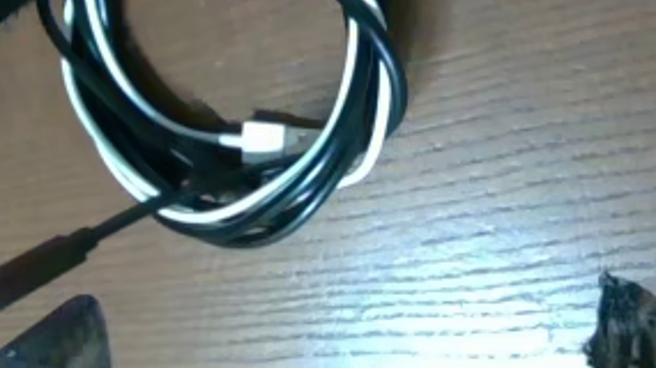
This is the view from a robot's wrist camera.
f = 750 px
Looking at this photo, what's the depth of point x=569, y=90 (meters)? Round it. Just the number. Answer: 0.20
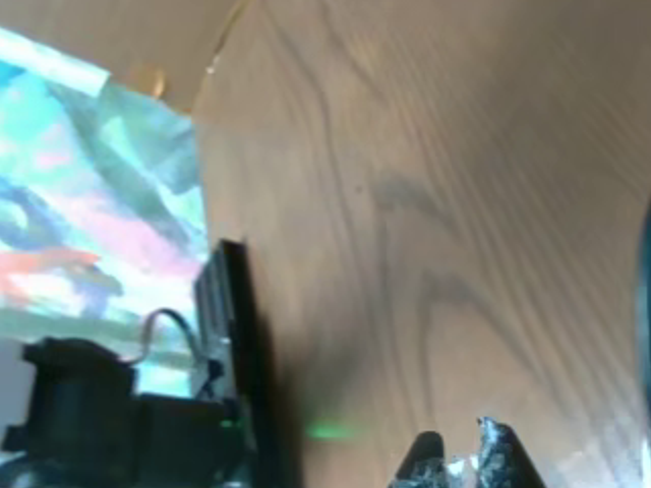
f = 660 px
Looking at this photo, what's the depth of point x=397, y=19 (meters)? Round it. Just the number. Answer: 0.49
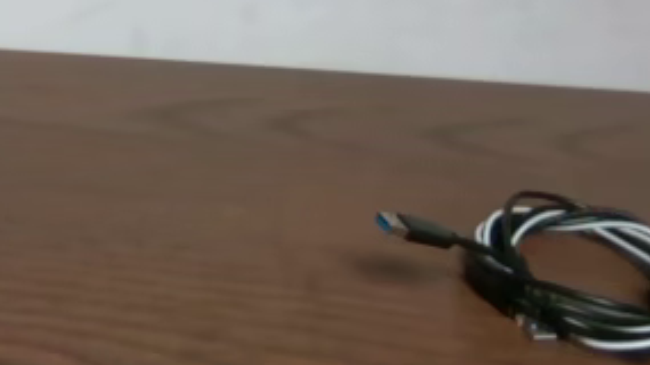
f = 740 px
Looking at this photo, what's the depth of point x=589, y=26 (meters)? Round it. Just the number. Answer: 0.63
